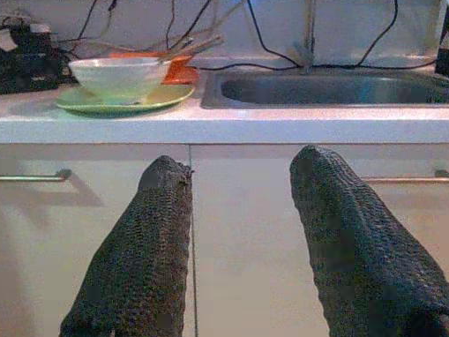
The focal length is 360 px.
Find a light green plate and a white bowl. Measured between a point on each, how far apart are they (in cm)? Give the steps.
Light green plate: pixel (77, 100), depth ≈ 54.3 cm
White bowl: pixel (126, 83), depth ≈ 50.7 cm
Gap in the image plane ≈ 8.7 cm
Depth gap = 54.3 − 50.7 = 3.6 cm
Straight-line distance = √(gap in the image plane² + depth gap²) = √(8.7² + 3.6²) = 9.4 cm
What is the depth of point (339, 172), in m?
0.084
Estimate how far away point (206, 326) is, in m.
0.617
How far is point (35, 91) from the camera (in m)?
0.712
